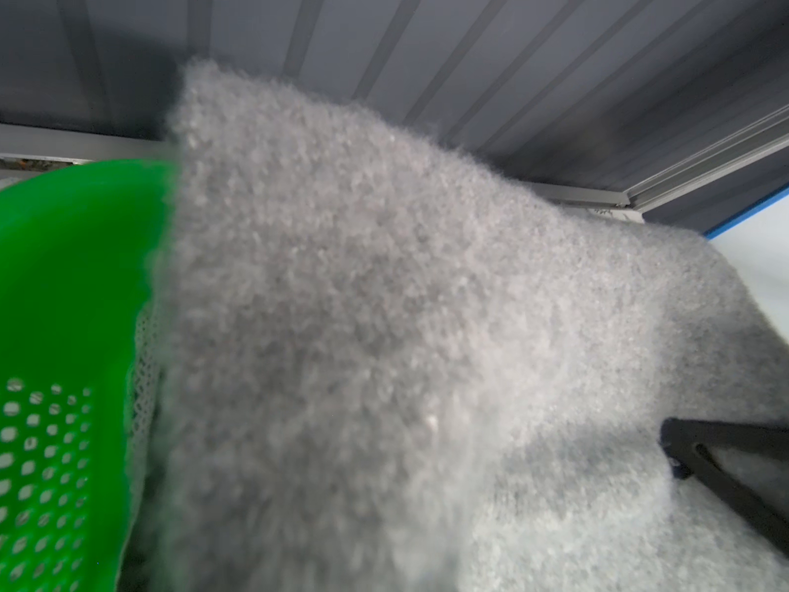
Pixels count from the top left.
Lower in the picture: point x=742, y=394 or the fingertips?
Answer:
the fingertips
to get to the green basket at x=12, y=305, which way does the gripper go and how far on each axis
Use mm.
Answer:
left: 105mm, up: 39mm and forward: 27mm
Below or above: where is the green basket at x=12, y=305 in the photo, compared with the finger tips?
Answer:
above
